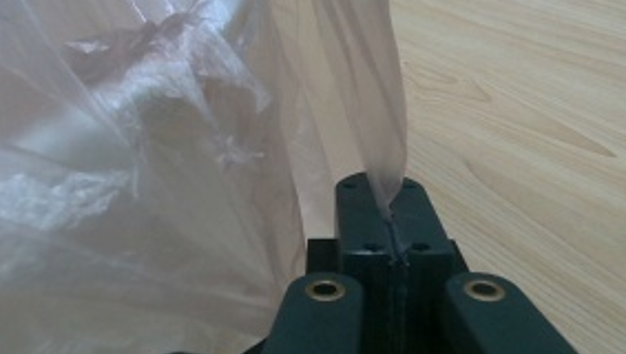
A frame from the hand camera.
the bag at pixel x=363, y=82 observed depth:
106 mm
distance from camera to the surface at x=527, y=34:
313 mm
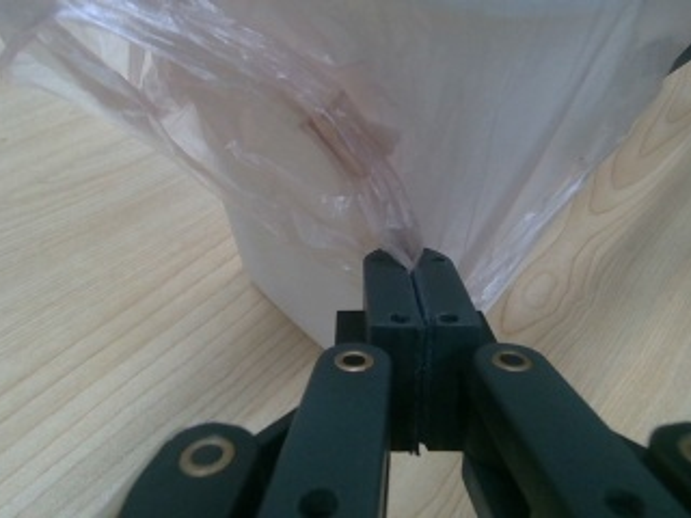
the surface at x=128, y=227 observed depth:
235 mm
distance from camera to the liner at pixel x=350, y=141:
110 mm
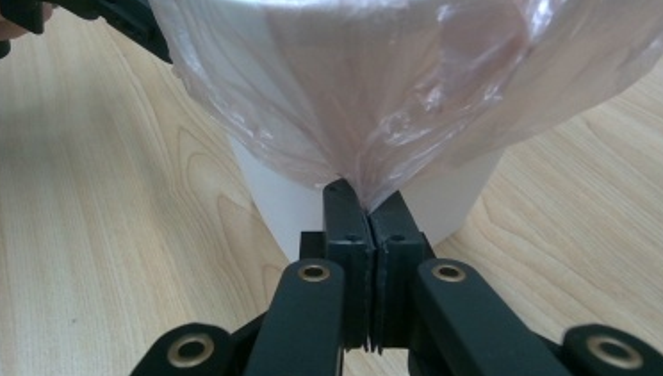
the surface at x=376, y=302 observed depth:
81 mm
distance from camera to the surface at x=116, y=300:
197 mm
